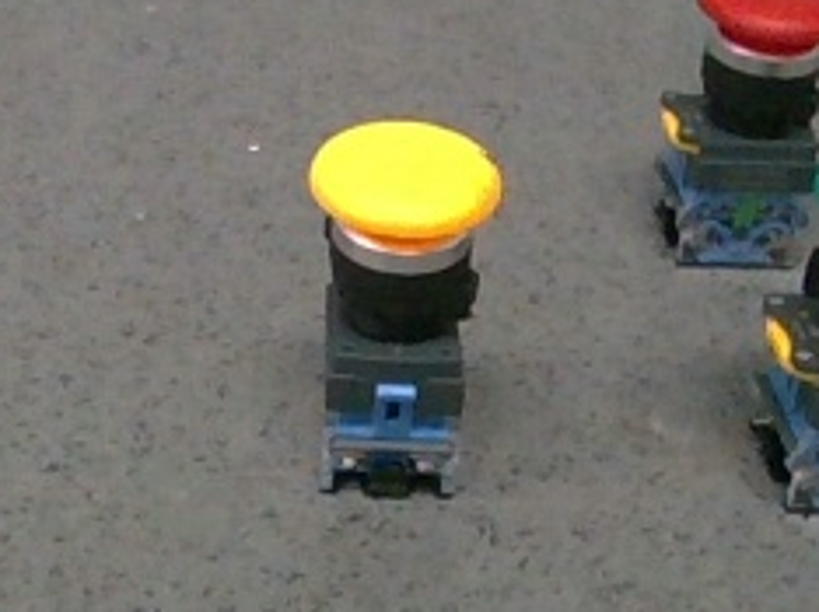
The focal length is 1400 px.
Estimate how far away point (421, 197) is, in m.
0.274
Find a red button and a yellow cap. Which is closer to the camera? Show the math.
Red button: at (771, 8), depth ≈ 34.8 cm
Yellow cap: at (407, 183), depth ≈ 27.8 cm
Depths: 27.8 < 34.8
Answer: yellow cap
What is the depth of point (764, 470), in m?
0.314
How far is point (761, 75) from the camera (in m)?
0.353
